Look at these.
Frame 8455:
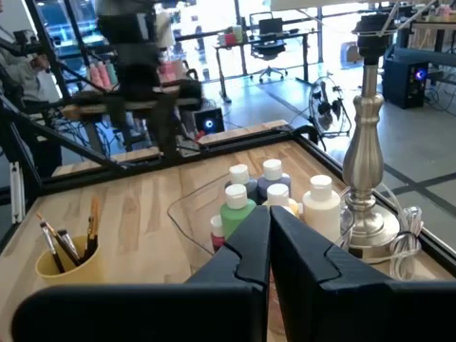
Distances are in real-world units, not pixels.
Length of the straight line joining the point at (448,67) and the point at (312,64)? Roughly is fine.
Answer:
2.0 m
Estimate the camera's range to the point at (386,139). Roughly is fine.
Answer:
2.7 m
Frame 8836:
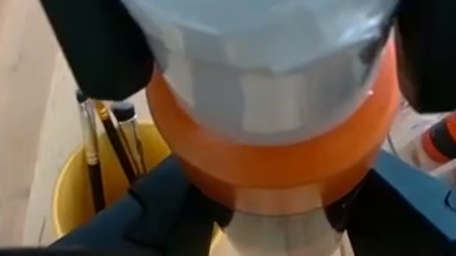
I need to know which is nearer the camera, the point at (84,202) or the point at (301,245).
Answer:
the point at (301,245)
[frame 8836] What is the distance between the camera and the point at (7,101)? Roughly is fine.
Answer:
0.3 m
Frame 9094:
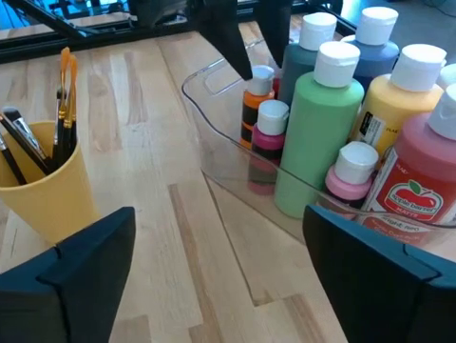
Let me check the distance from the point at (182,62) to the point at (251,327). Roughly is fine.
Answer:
0.4 m
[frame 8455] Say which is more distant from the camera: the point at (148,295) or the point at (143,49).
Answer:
the point at (143,49)
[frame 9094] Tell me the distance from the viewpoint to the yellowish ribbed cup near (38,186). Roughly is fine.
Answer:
0.2 m
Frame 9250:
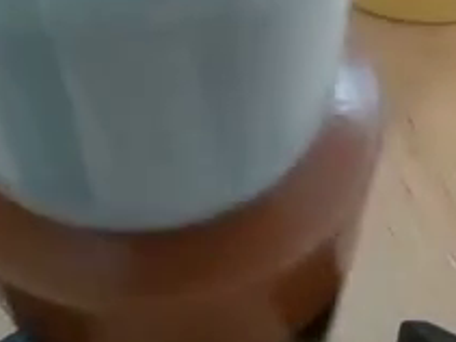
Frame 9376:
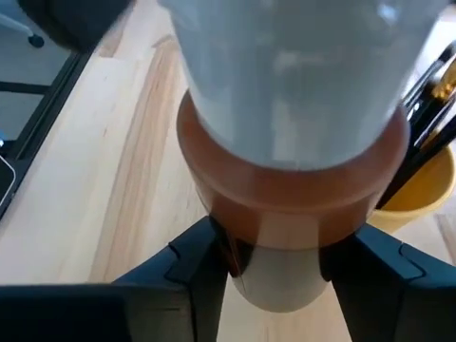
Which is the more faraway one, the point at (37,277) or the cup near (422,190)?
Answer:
the point at (37,277)
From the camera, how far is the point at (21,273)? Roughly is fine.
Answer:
0.2 m
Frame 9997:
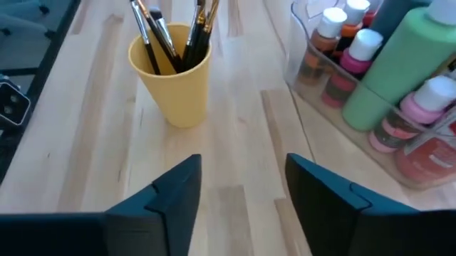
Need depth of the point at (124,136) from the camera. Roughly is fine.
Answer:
0.3 m
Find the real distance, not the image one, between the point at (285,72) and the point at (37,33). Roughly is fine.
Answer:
2.0 m
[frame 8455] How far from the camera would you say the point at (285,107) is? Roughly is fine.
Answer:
3.5 m
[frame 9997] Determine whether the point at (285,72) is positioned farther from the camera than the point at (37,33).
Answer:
no
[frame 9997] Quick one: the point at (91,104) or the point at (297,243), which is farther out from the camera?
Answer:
the point at (91,104)
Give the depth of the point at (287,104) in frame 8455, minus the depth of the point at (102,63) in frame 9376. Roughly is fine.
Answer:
3.3 m
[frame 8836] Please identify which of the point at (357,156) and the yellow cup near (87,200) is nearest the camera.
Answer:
the point at (357,156)
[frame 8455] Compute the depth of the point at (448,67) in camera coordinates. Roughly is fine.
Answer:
3.0 m
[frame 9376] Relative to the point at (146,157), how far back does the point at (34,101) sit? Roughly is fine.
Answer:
1.1 m
